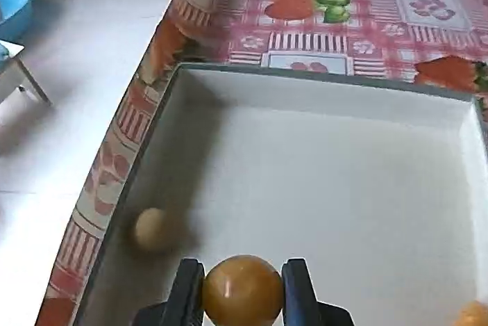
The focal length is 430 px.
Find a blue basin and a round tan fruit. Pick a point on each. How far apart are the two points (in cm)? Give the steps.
Blue basin: pixel (17, 10), depth ≈ 139.2 cm
Round tan fruit: pixel (151, 231), depth ≈ 22.8 cm
Gap across the image ≈ 101.7 cm
Depth gap = 139.2 − 22.8 = 116.4 cm
Distance = √(gap across the image² + depth gap²) = √(101.7² + 116.4²) = 154.6 cm
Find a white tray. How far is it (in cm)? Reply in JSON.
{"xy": [377, 118], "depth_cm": 29.5}
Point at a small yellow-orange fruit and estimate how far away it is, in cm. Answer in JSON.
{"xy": [243, 297], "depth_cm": 11.1}
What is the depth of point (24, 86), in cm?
118.6
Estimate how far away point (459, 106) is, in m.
0.268
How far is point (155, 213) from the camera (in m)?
0.233
